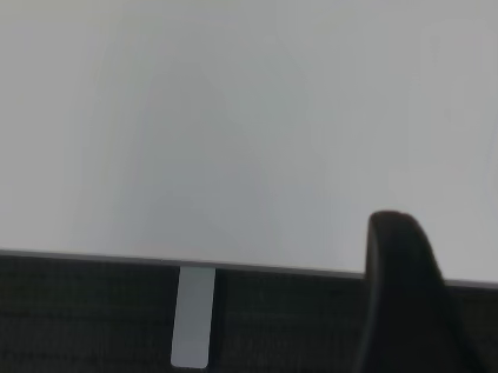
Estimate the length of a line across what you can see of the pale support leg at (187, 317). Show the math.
True span ~ 6.5 cm
Endpoints: (175, 316), (210, 319)
Apparent span = sqrt((210 - 175)**2 + (319 - 316)**2) = 35 px
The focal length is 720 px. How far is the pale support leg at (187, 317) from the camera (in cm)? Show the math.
Distance = focal length * true span / apparent span = 720 * 6.5 / 35 = 133.7 cm
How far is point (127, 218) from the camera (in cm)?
48.9
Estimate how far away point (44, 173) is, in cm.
50.5
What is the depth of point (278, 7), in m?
0.558
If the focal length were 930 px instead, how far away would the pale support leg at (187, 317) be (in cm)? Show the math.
Distance = focal length * true span / apparent span = 930 * 6.5 / 35 = 172.7 cm
